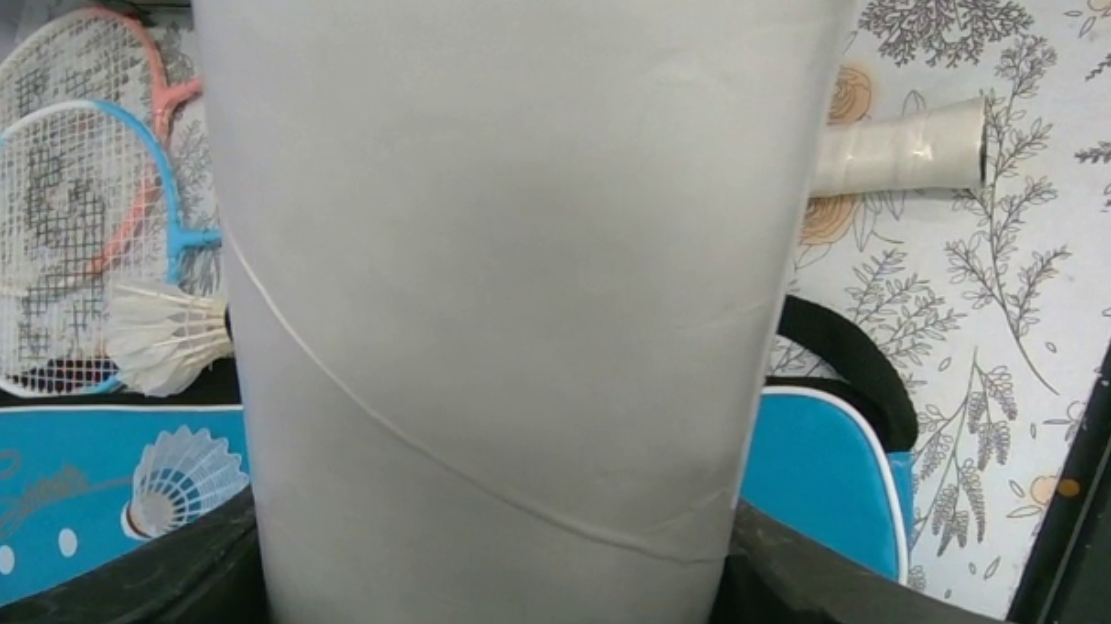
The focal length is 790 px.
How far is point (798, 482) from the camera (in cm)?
29.3
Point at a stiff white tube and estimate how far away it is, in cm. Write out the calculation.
Location: (906, 152)
Endpoints: (896, 120), (900, 190)
Size in pixels = √((900 - 896)² + (190 - 120)²) = 70 px
Actual size ≈ 2.5 cm
Distance = focal length · actual size / size in pixels = 790 · 2.5 / 70 = 28.2 cm
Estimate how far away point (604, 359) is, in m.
0.064
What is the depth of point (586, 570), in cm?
7.3
